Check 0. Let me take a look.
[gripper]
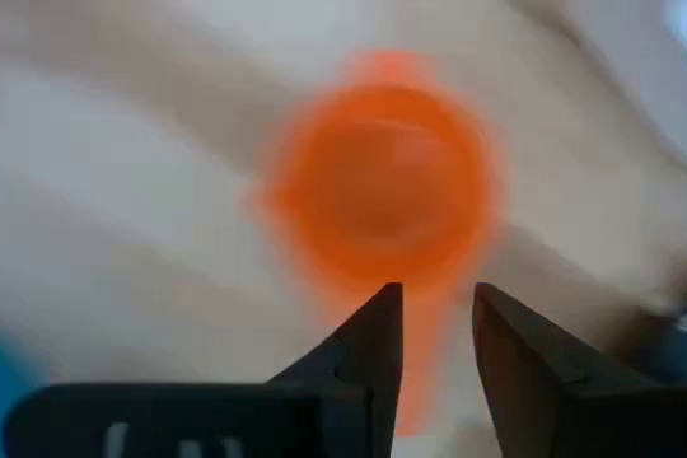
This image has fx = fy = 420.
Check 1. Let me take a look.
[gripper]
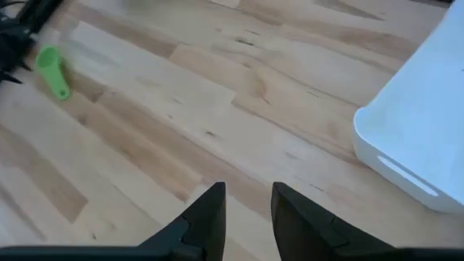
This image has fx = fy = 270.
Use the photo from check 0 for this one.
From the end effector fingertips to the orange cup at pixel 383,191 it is 74 millimetres.
